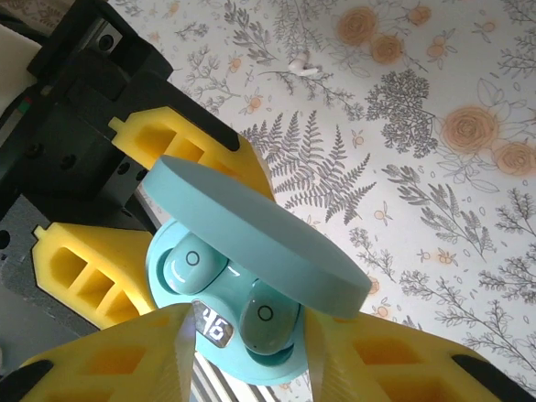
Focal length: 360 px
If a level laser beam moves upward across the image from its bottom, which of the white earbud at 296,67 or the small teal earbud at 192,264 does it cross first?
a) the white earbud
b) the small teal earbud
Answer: b)
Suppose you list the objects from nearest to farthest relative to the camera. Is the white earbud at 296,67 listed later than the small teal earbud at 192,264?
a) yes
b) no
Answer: a)
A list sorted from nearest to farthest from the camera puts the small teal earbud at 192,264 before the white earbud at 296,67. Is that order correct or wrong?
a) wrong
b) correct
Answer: b)
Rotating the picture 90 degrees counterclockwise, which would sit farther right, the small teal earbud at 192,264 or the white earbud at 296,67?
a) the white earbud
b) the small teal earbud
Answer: b)
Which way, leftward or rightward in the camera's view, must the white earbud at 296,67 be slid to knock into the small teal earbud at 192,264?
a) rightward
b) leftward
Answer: b)
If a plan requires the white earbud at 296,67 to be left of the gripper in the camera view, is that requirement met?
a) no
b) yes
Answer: a)
